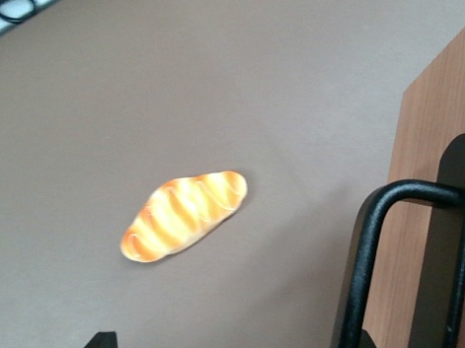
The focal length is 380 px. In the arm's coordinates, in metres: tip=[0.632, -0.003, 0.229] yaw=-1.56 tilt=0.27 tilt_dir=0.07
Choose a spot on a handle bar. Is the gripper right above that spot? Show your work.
Handle bar: at (361, 268)
Spot straight below the gripper: (247, 270)
Gap right in the image ≈ 0.049 m
Gap up in the image ≈ 0.022 m
Image right, in the arm's axes = (cos(yaw), sin(yaw)) = (cos(-1.56), sin(-1.56)) = (0.011, -1.000)
Image up, in the arm's axes = (-sin(yaw), cos(yaw)) = (1.000, 0.011)
Move = gap right · image right + gap up · image up = 0.049 · (0.011, -1.000) + 0.022 · (1.000, 0.011) = (0.023, -0.049) m
New position = tip + move = (0.632, -0.003) + (0.023, -0.049) = (0.655, -0.052) m
Distance to move = √(0.023² + (-0.049)²) = 0.054 m
Lined up (within 0.02 m)? 0.054 ≥ 0.02, so no
